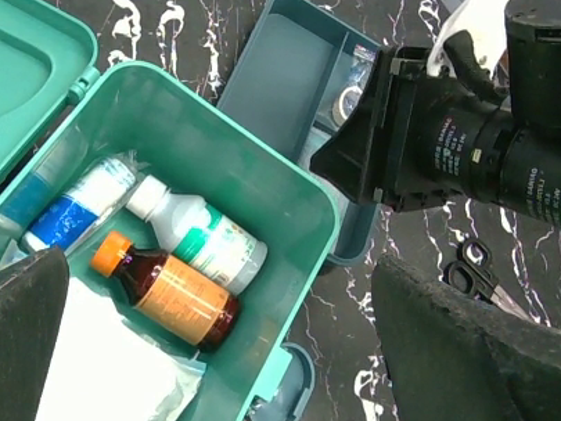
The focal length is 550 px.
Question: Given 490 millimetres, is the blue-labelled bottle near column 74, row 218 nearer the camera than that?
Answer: Yep

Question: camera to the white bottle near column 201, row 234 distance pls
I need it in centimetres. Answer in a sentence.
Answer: The estimated depth of the white bottle near column 201, row 234 from the camera is 36.1 centimetres.

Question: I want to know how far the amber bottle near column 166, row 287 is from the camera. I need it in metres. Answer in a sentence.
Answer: In this image, the depth of the amber bottle near column 166, row 287 is roughly 0.342 metres.

